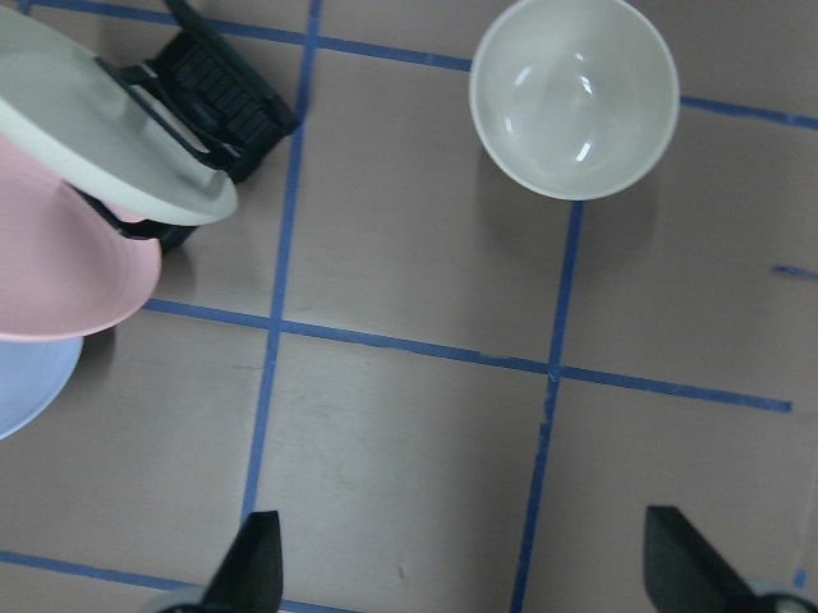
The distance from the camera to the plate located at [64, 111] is 14.4 inches.
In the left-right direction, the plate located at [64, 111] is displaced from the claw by 9.0 inches to the left.
